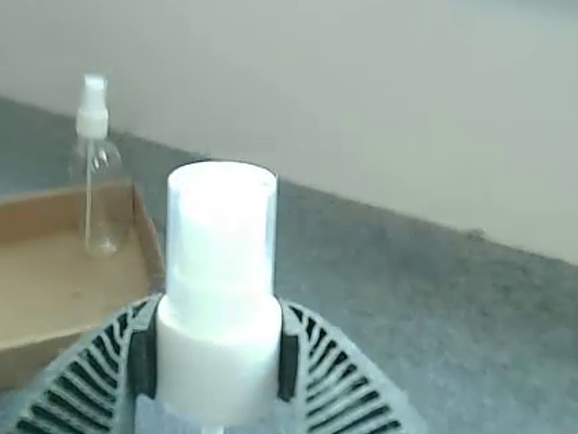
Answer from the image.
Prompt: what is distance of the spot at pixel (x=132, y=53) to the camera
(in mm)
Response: 566 millimeters

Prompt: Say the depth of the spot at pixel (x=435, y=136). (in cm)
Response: 50.9 centimeters

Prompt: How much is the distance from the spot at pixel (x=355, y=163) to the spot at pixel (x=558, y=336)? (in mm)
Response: 209 millimeters

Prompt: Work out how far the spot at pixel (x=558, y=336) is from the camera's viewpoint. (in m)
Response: 0.471 meters

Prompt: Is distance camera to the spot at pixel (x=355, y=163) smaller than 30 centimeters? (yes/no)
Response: no

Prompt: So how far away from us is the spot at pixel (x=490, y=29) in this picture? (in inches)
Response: 17.6 inches

